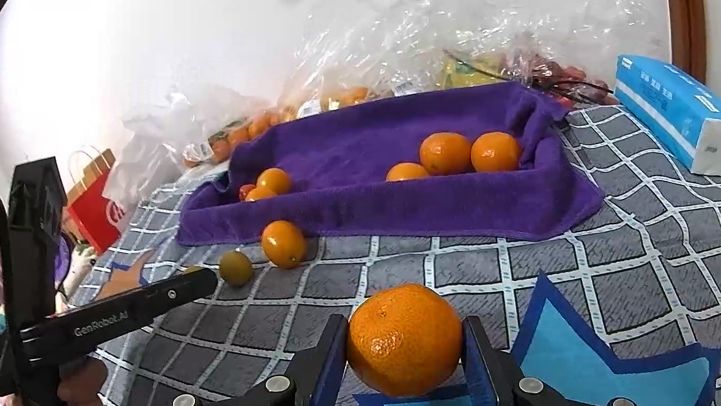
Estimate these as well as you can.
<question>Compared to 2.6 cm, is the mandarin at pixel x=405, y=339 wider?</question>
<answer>yes</answer>
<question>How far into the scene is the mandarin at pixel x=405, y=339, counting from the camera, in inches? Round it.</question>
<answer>4</answer>
